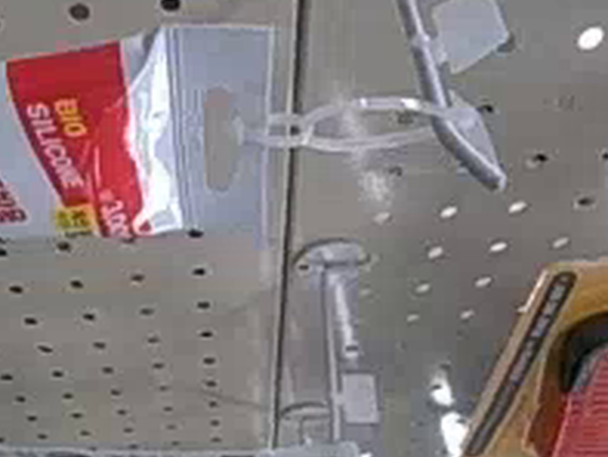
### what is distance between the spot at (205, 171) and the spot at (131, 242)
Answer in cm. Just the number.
16.7

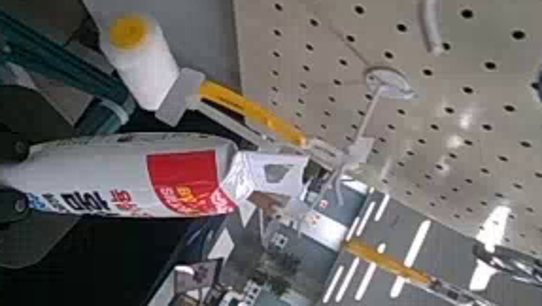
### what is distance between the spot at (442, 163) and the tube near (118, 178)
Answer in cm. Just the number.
33.9

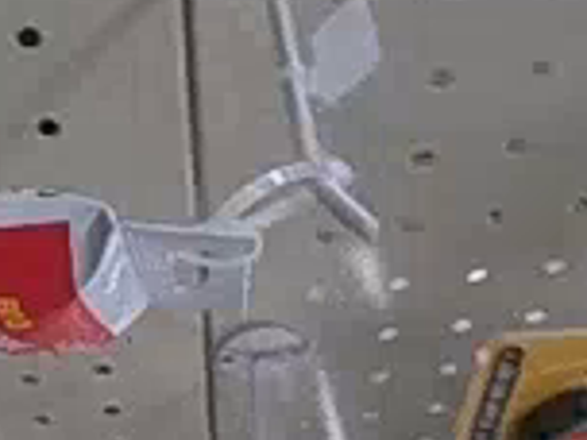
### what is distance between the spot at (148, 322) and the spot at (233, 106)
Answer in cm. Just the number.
9.6

